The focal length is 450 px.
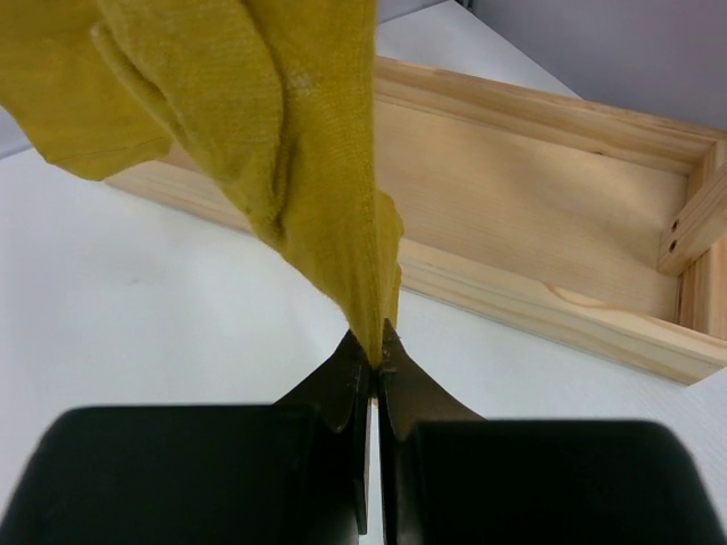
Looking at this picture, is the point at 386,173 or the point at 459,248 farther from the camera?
the point at 386,173

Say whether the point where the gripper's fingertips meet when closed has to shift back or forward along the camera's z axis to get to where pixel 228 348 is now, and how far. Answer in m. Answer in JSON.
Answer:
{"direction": "forward", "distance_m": 0.215}

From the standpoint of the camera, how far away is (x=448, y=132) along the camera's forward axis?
1.576ft

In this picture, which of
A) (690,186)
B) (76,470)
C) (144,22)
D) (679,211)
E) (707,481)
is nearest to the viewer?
(76,470)

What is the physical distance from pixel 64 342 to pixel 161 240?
121 mm

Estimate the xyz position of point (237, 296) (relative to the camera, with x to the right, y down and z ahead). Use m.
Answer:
(-0.116, 0.021, 0.390)

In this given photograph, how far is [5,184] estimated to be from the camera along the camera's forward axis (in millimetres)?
477

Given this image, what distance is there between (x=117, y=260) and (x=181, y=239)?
0.06 metres

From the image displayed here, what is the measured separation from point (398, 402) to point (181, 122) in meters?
0.06

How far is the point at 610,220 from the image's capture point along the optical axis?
41.0cm

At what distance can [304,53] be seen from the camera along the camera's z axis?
0.230ft

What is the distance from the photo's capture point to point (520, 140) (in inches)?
18.49

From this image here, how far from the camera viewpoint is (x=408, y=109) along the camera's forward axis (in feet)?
1.65

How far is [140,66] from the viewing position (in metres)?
0.08

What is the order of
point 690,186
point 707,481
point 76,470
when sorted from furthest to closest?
point 690,186 → point 707,481 → point 76,470

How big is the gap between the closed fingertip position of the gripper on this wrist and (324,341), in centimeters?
22.1

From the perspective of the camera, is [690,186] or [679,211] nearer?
[679,211]

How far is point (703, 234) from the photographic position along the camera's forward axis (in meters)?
0.33

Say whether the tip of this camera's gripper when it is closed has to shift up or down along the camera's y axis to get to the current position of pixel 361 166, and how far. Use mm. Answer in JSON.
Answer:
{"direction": "up", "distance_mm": 38}

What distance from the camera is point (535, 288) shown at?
323 mm

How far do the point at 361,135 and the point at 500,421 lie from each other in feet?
0.18

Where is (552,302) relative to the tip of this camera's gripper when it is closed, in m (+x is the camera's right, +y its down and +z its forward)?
(0.131, 0.002, 0.169)

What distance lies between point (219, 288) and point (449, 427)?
0.39 m

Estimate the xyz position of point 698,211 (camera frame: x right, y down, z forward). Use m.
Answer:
(0.255, -0.048, 0.341)

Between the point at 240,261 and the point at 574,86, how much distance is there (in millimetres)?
472

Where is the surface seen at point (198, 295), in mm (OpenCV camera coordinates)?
(-152, 20, 393)
